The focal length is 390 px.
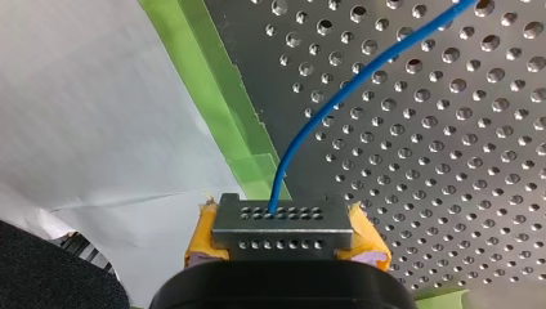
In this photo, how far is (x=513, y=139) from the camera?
9.57 inches

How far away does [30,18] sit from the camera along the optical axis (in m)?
0.272

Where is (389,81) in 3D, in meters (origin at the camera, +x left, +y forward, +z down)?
(-0.070, 0.237, -0.051)

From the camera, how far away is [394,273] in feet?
1.154

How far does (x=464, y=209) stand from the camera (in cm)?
28.7

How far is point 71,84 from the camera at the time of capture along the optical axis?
1.008 ft

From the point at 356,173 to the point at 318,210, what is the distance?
17.5 centimetres

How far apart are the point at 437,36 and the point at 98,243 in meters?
0.444

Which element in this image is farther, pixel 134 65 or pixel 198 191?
pixel 198 191

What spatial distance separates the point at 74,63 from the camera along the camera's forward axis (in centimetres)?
29.2

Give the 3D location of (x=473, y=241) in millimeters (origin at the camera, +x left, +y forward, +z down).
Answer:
(-156, 305, 60)

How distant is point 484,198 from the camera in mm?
277

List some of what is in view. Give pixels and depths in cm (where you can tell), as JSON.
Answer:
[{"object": "green tape", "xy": [225, 108], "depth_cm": 27.7}, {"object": "perforated table", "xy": [452, 160], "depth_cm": 26.2}, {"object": "blue cable", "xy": [335, 97]}]

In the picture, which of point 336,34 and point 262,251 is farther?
point 336,34

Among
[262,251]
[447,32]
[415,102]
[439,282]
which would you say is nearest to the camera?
[262,251]

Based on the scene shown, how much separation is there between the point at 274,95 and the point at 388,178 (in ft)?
0.342

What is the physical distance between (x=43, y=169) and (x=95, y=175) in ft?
0.195

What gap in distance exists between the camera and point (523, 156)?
9.80 inches
